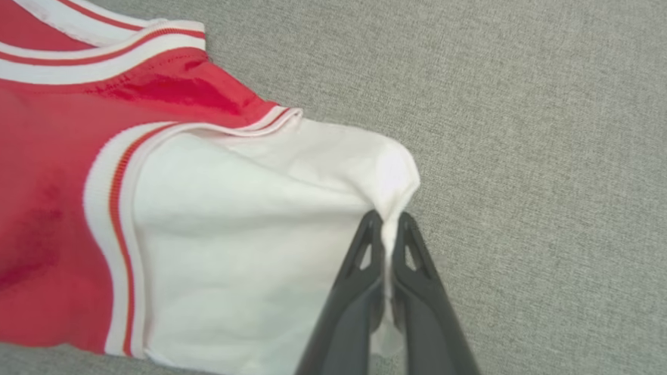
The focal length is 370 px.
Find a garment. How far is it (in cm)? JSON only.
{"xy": [4, 181], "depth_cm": 14.6}
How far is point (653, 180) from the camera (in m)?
0.19
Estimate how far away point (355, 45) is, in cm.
19.8
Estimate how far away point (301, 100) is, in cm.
18.6
